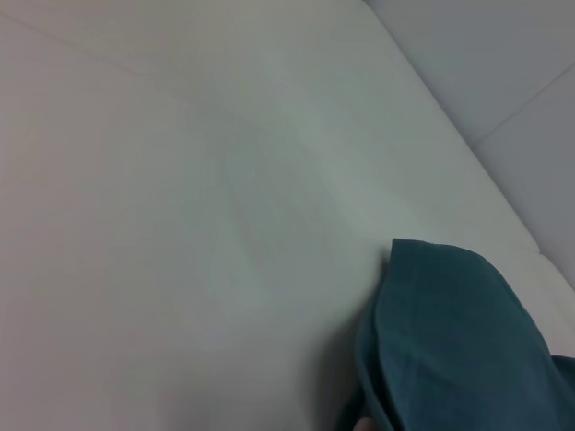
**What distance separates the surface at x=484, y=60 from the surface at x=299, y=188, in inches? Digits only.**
26.6

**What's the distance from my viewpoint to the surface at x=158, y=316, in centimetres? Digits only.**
21.1

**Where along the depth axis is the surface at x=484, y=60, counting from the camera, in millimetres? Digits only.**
921

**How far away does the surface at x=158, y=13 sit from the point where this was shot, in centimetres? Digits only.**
39.0

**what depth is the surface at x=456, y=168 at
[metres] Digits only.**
0.731

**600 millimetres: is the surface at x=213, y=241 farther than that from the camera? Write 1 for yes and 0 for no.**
0

